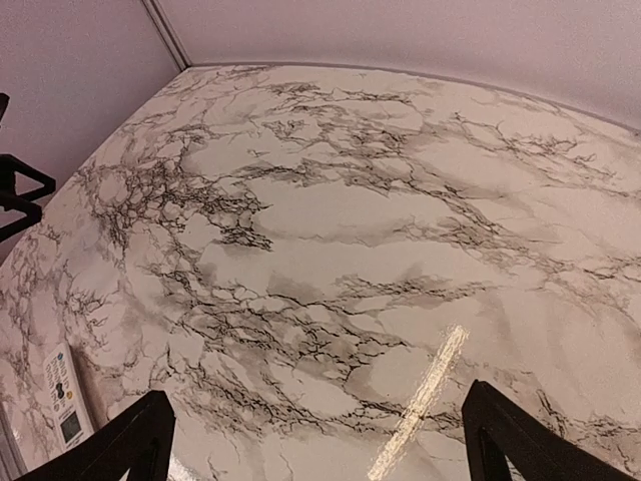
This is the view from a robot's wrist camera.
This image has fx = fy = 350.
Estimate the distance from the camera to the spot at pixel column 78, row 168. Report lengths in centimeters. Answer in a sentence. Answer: It's roughly 59.4 cm from the lens.
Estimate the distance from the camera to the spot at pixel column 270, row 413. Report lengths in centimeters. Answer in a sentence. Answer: It's roughly 23.2 cm from the lens.
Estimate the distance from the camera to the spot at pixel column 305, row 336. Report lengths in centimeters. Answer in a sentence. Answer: It's roughly 26.2 cm from the lens.
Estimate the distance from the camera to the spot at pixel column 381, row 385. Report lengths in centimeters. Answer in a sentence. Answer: It's roughly 22.4 cm from the lens.
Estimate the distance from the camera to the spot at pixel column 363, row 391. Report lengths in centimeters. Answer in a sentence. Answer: It's roughly 22.5 cm from the lens.
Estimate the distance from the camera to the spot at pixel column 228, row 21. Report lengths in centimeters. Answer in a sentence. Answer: It's roughly 59.3 cm from the lens.
